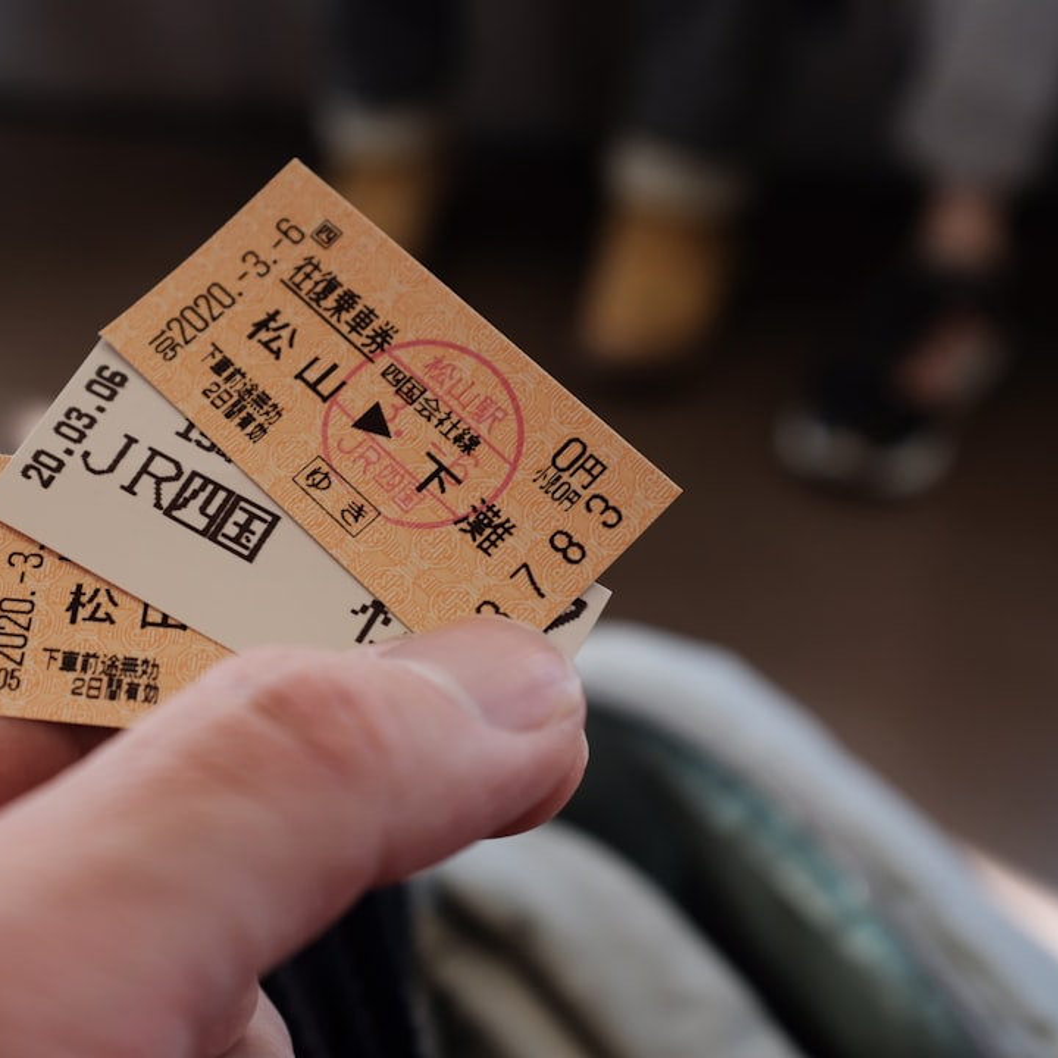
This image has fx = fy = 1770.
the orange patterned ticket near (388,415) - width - 28 mm
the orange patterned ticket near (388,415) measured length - 54 mm
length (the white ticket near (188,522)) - 61 mm
